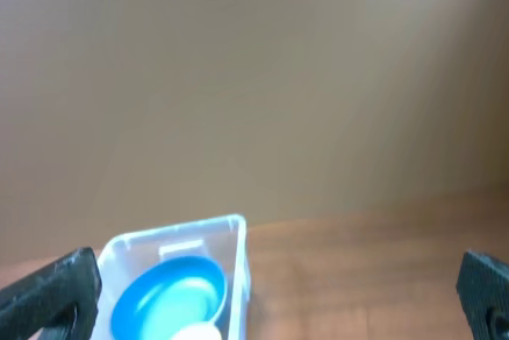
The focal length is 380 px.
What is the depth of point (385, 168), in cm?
86.3
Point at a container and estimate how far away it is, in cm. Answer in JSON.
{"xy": [210, 236], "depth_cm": 72.8}
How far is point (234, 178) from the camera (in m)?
0.86
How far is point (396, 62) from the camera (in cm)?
75.8
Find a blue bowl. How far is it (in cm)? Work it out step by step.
Pixel: (173, 298)
Edges: (112, 317), (226, 280)
Span in pixels = sqrt((226 - 112)^2 + (317 - 280)^2) = 120 px
Actual span ≈ 19.5 cm
Depth = focal length * actual span / span in pixels = 380 * 19.5 / 120 = 61.8 cm
